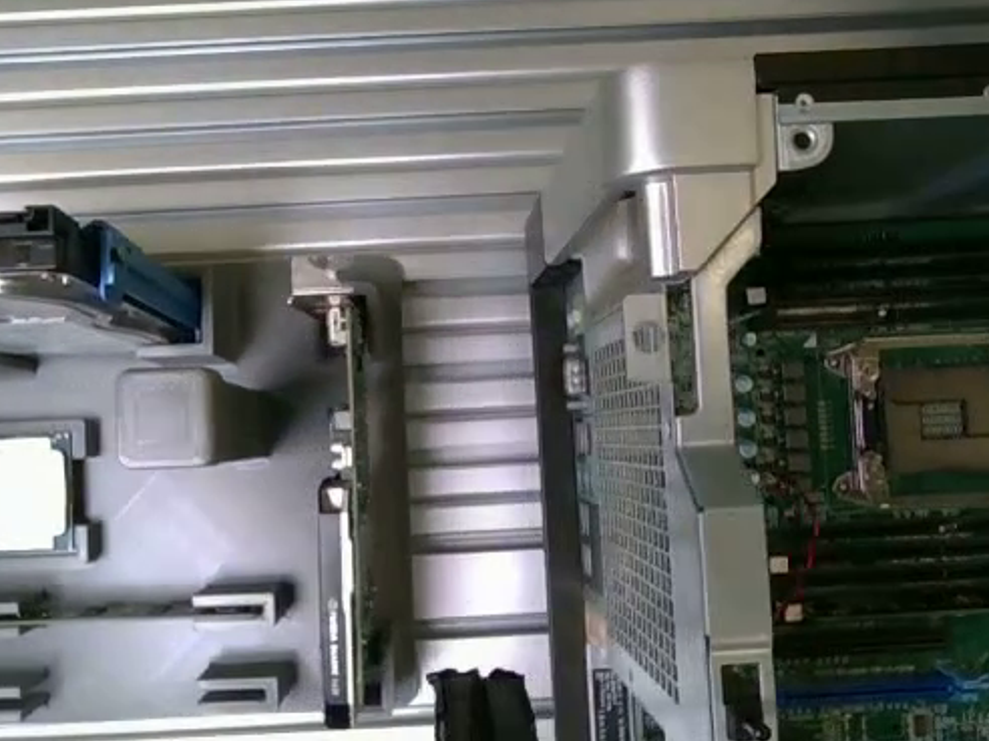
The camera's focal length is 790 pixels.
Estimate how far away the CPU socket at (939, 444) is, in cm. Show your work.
Actual size ≈ 7.6 cm
Endpoints: (935, 335), (942, 504)
Size in pixels = √((942 − 935)² + (504 − 335)²) = 169 px
Depth = focal length × actual size ÷ size in pixels = 790 × 7.6 ÷ 169 = 35.5 cm
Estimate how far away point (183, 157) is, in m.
0.38
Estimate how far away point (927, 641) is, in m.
0.34
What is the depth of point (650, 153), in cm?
20.7
